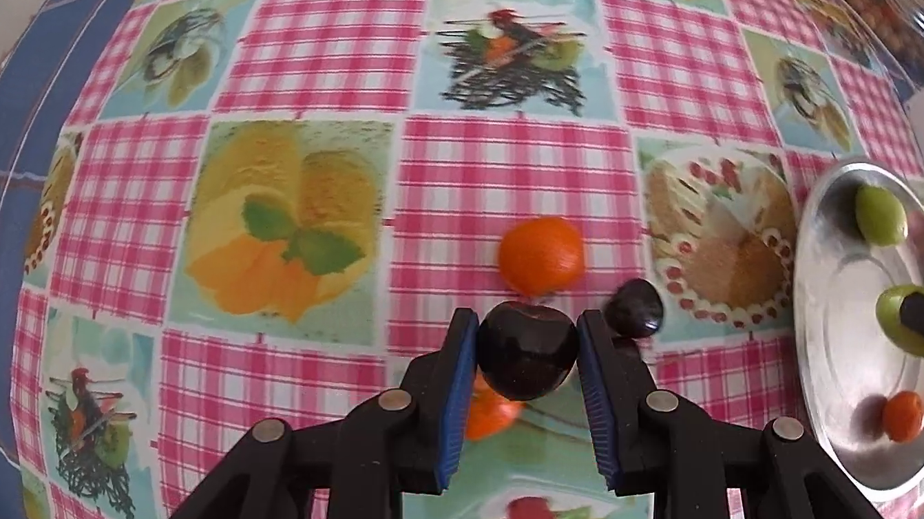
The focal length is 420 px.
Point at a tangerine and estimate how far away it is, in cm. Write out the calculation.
Pixel: (540, 251)
Edge pixels: (499, 270), (582, 241)
Size in the image = √((582 − 499)² + (270 − 241)²) = 88 px
True size ≈ 3.6 cm
Depth = focal length × true size / size in the image = 420 × 3.6 / 88 = 17.2 cm
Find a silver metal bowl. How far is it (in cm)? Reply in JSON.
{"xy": [849, 366], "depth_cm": 19.7}
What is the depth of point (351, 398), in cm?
15.7
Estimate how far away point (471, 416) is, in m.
0.136
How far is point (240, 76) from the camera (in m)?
0.208
